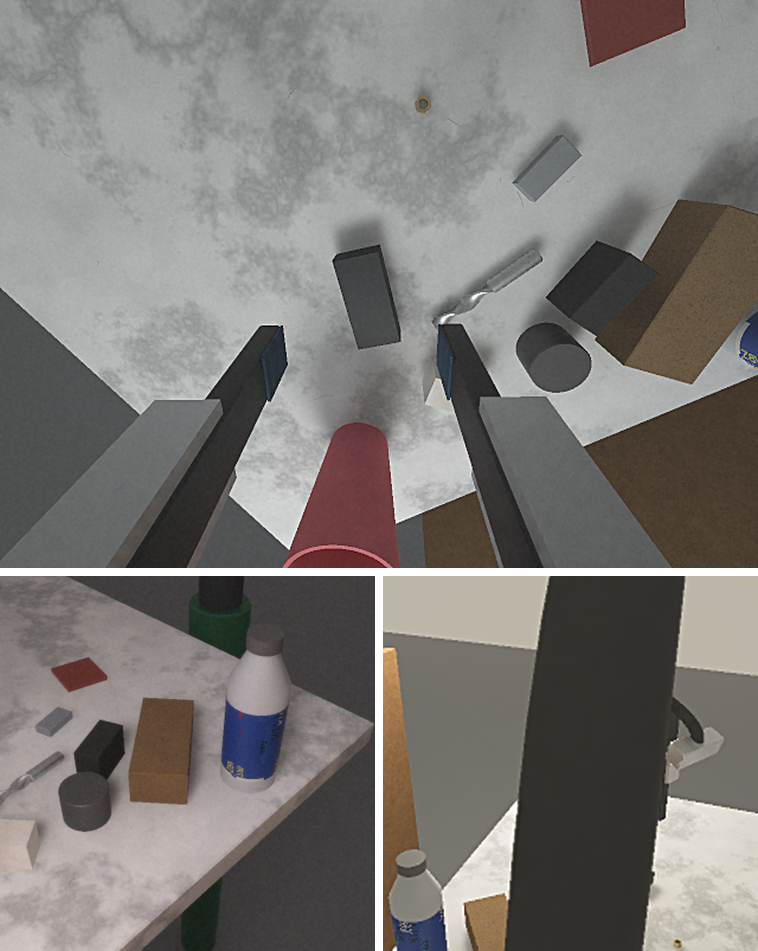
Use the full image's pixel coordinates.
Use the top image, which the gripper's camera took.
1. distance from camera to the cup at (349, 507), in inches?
8.8 in
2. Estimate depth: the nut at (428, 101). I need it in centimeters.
20.9 cm
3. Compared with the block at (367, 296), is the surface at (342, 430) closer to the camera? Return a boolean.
False
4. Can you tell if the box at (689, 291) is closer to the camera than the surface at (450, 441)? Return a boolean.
True
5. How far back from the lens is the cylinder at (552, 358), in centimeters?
23.7 cm
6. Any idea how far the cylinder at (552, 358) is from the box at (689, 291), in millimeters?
93 mm
